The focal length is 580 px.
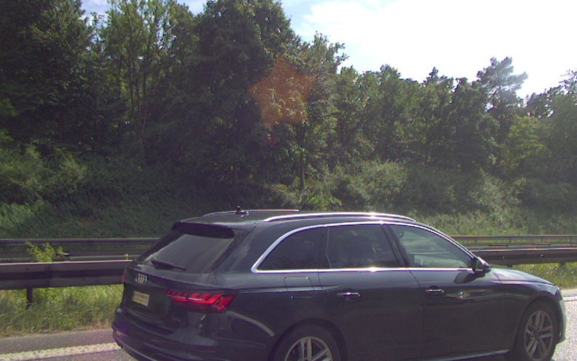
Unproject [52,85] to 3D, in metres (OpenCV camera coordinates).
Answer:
(-14.68, -5.72, 35.01)

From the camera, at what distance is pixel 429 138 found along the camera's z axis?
63698mm

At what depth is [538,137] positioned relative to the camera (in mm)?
68874

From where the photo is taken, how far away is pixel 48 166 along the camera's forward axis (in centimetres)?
3320

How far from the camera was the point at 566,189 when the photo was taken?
2520 inches

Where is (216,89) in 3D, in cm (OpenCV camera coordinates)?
(-448, -537, 3575)

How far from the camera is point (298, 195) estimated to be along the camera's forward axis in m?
43.1

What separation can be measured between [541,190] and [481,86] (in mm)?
12329

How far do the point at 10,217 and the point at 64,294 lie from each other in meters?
28.4

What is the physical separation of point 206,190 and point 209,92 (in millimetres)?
6733

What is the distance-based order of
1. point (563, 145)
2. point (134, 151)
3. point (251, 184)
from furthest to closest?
1. point (563, 145)
2. point (251, 184)
3. point (134, 151)

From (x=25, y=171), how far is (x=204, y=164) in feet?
45.7

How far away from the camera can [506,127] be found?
73.0m

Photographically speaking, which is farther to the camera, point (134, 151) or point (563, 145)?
point (563, 145)

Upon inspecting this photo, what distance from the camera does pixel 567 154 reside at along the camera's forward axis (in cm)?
6730

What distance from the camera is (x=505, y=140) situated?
66.6 meters

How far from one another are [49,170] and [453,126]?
3803 centimetres

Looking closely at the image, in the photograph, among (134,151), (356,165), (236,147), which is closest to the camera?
(236,147)

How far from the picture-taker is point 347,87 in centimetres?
6434

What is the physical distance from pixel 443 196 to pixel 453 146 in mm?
7686

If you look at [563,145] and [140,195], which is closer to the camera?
[140,195]

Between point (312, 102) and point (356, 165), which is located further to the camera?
point (356, 165)

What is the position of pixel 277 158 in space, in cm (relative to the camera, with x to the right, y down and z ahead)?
(-82, -133, 3743)
